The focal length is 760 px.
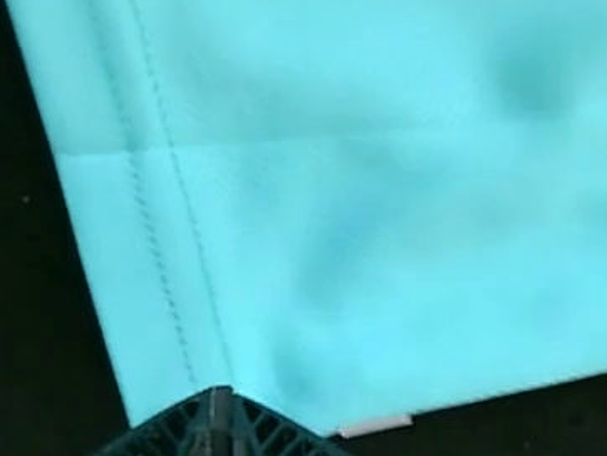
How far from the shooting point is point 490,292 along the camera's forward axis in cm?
16.6

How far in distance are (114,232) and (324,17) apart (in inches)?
2.40

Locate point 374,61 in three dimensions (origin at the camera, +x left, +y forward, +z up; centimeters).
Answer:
(-1.5, 16.1, 3.4)

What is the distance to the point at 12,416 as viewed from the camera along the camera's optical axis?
0.164 metres

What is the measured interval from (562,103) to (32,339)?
126mm

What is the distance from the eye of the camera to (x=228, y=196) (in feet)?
0.514

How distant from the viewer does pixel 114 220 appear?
0.505 ft

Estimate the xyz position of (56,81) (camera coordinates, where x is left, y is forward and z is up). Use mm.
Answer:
(49, 153, 29)

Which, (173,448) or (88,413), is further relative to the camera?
(88,413)

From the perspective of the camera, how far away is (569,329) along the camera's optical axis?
0.167 meters

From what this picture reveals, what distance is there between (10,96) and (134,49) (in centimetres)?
3.1

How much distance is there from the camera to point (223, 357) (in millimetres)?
155

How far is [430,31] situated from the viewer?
163 millimetres

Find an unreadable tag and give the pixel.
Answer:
(374, 426)

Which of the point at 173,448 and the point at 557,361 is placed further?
the point at 557,361

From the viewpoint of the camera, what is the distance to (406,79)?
16.2 centimetres

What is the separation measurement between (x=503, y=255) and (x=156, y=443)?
0.299ft
